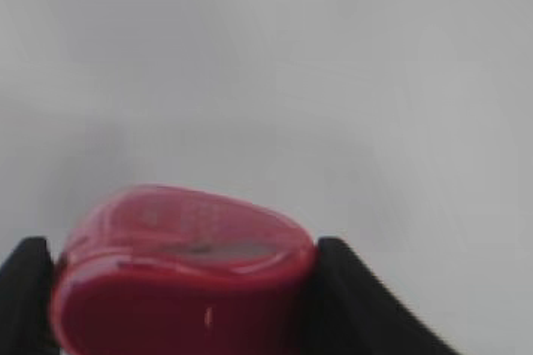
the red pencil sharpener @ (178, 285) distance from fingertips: 1.9 cm
